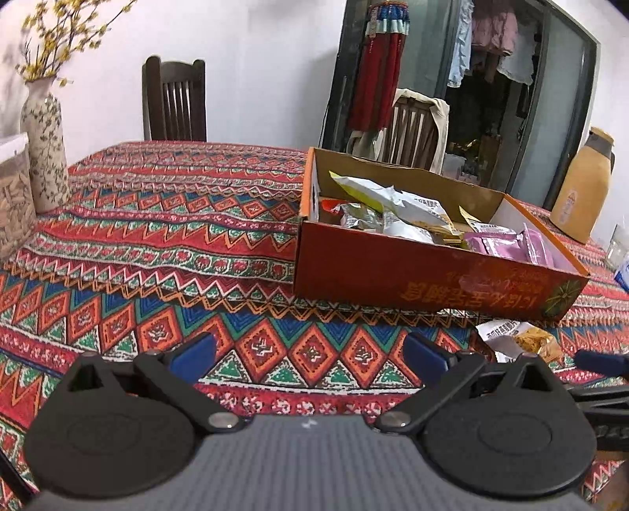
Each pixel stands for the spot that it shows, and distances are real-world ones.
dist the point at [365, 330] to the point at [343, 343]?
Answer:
2.4 centimetres
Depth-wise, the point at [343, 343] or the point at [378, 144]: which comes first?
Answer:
the point at [343, 343]
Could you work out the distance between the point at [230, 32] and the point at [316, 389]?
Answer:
162.2 centimetres
